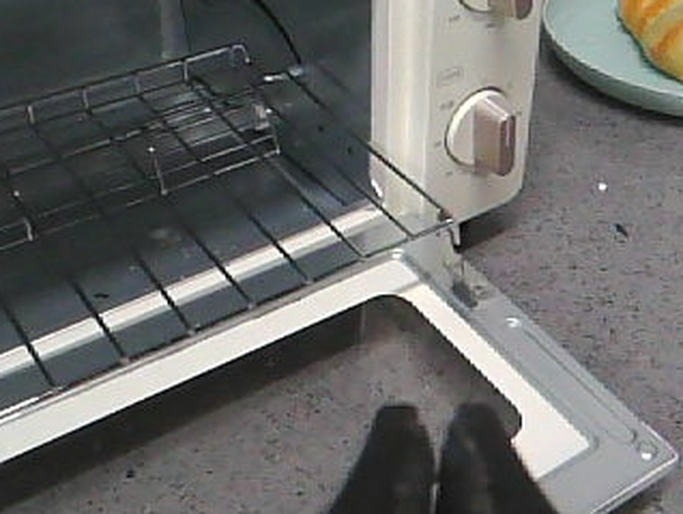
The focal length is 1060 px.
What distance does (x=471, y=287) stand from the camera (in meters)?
0.429

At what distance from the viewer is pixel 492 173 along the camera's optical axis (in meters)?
0.441

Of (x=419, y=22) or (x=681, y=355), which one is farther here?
(x=681, y=355)

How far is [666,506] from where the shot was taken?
386 millimetres

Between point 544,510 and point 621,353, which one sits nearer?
point 544,510

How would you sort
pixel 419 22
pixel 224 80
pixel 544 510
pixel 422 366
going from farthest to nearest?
1. pixel 224 80
2. pixel 422 366
3. pixel 419 22
4. pixel 544 510

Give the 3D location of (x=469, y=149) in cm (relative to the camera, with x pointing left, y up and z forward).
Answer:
(-5.3, 4.5, 43.7)

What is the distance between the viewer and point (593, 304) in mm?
473

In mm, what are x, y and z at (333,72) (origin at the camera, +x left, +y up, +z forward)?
(3, 81, 460)

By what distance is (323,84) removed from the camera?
46.9 centimetres

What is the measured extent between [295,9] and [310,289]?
129 millimetres

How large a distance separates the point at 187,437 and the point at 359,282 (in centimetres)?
9.0

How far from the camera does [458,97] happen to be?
418 millimetres

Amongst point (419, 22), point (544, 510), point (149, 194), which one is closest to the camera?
point (544, 510)

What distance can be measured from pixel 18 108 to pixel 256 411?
186 mm

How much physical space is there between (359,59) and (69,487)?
0.199m

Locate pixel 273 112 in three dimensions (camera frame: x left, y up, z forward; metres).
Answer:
(0.032, 0.069, 0.510)

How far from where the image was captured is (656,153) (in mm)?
566

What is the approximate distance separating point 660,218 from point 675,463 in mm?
187

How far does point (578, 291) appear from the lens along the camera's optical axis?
1.574 feet

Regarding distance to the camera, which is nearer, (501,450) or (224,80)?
(501,450)

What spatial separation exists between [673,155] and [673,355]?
158 millimetres

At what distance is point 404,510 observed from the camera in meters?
0.089
